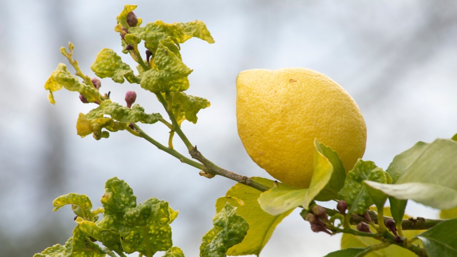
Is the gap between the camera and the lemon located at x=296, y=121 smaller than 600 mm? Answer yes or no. Yes
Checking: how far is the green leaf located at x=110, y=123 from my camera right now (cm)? 38.1 cm
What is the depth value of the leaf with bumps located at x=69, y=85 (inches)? 15.0 in
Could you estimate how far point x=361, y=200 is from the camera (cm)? 33.4 cm
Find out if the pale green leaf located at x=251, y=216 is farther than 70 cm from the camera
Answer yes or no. No
